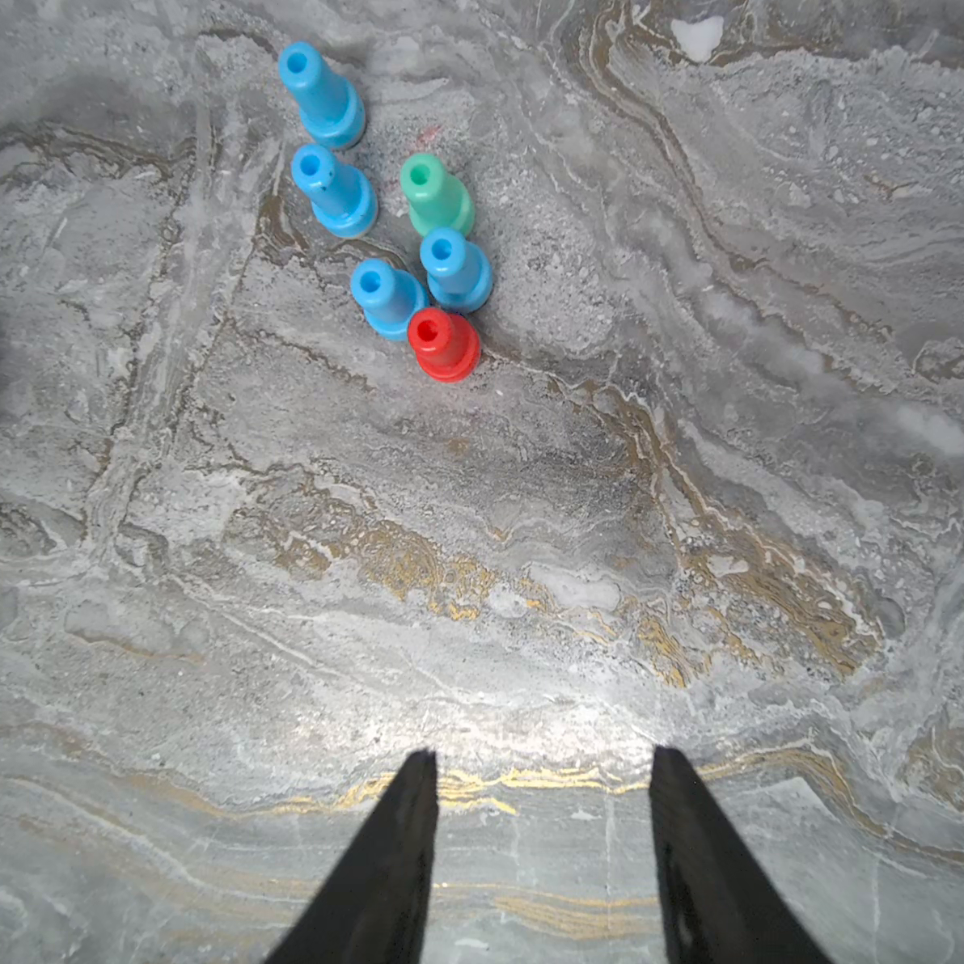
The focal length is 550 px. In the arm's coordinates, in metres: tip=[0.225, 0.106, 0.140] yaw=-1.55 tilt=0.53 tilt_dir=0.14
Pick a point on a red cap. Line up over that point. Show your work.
Red cap: pixel (446, 340)
Spot straight below the gripper: (573, 623)
Gap right in the image ≈ -0.046 m
Gap up in the image ≈ 0.102 m
Image right, in the arm's axes = (cos(yaw), sin(yaw)) = (cos(-1.55), sin(-1.55)) = (0.021, -1.000)
Image up, in the arm's axes = (-sin(yaw), cos(yaw)) = (1.000, 0.021)
Move = gap right * image right + gap up * image up = -0.046 * (0.021, -1.000) + 0.102 * (1.000, 0.021) = (0.101, 0.048) m
Target = tip + move = (0.225, 0.106) + (0.101, 0.048) = (0.326, 0.154) m
Distance to move = sqrt(0.101^2 + 0.048^2) = 0.112 m
Lined up already (within 0.02 m)? 0.112 >= 0.02, so no
